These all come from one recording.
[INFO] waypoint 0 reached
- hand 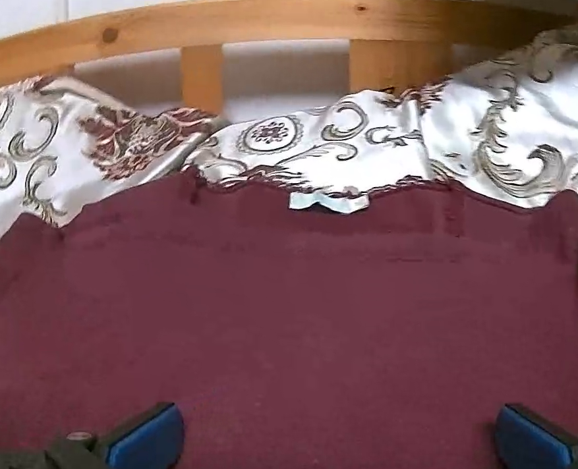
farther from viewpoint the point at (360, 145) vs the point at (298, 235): The point at (360, 145)
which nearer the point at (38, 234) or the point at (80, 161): The point at (38, 234)
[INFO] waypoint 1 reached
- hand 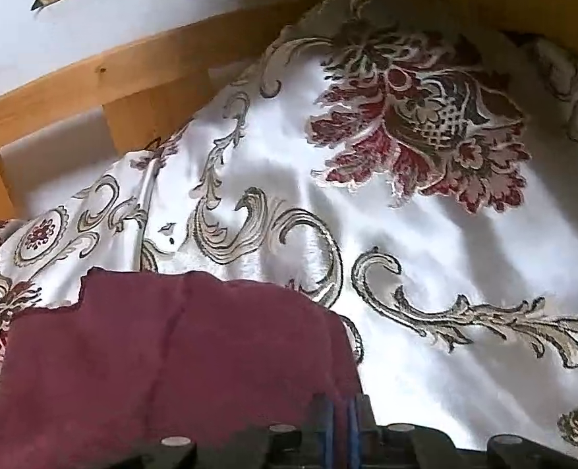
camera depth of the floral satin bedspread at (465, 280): 23.4 cm
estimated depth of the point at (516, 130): 27.5 cm
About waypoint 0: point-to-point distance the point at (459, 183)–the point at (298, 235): 11.9 cm
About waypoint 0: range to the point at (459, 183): 32.6 cm
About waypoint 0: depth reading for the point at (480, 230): 29.6 cm
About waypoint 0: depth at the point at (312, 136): 46.9 cm
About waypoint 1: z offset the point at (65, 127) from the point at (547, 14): 20.7 cm
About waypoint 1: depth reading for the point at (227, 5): 54.0 cm
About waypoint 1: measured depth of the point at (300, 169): 30.9 cm
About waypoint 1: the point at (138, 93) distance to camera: 50.0 cm
